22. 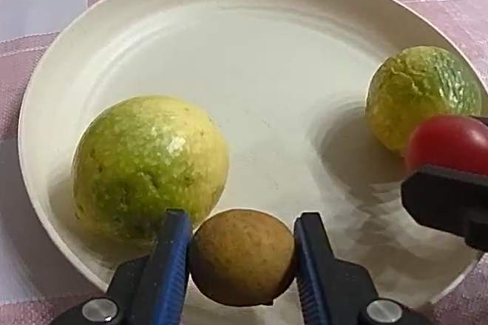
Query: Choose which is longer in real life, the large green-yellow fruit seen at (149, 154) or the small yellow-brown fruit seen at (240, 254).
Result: The large green-yellow fruit
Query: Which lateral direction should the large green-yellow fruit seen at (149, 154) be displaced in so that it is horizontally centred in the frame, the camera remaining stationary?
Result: Right
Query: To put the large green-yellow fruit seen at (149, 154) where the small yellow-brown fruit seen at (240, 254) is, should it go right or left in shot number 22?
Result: Right
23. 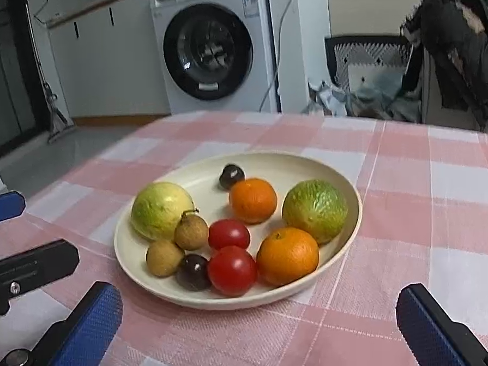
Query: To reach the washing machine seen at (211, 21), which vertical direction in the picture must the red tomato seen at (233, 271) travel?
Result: Up
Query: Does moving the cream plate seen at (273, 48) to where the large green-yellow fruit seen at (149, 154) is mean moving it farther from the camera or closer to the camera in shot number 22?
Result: Closer
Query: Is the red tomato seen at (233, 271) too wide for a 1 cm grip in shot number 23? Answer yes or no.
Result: Yes
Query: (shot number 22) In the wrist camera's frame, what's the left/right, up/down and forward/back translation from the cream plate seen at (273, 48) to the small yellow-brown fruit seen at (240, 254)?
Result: Left by 1.6 cm / down by 6.4 cm / back by 12.1 cm
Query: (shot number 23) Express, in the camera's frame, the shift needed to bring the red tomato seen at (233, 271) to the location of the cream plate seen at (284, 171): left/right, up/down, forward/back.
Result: Right by 4.1 cm / up by 7.1 cm / forward by 12.6 cm
